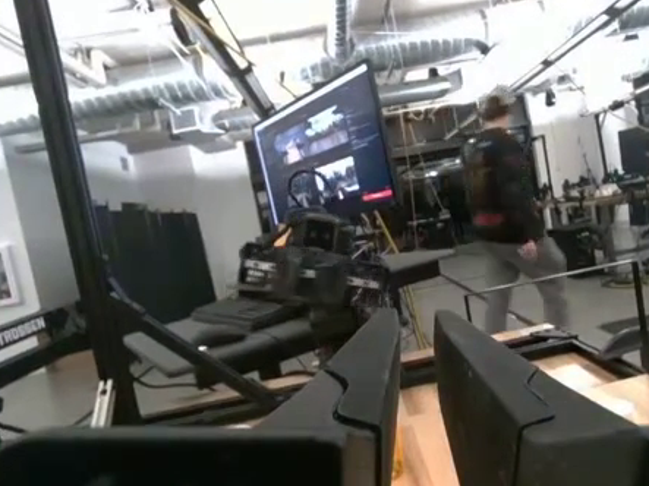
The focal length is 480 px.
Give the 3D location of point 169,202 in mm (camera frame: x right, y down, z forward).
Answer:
(-1570, -412, 5057)

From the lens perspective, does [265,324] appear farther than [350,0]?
No

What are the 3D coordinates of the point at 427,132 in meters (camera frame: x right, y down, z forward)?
(1.186, -1.268, 5.342)

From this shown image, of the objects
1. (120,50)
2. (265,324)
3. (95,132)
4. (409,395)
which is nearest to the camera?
(409,395)

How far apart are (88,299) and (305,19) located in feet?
13.311

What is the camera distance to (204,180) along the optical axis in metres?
5.144

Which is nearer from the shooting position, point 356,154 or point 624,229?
point 356,154

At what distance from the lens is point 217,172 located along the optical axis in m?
5.171

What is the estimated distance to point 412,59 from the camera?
15.215ft

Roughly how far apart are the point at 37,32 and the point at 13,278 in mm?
4915

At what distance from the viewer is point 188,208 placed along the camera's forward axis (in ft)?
16.745

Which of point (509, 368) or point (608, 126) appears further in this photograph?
point (608, 126)

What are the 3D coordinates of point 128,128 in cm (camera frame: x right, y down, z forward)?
(-192.6, -114.1, 493.0)

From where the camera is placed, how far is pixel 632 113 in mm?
4566

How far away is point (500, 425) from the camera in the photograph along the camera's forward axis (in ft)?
0.209

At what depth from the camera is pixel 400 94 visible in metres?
5.163

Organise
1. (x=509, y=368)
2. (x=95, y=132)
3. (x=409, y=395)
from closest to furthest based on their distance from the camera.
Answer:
(x=509, y=368) < (x=409, y=395) < (x=95, y=132)

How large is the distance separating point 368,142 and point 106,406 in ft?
2.598

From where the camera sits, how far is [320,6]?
4070 millimetres

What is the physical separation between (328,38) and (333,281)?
420.6 centimetres

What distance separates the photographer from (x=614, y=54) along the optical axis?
4667mm

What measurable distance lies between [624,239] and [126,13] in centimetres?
479.2

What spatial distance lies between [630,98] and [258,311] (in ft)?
16.582
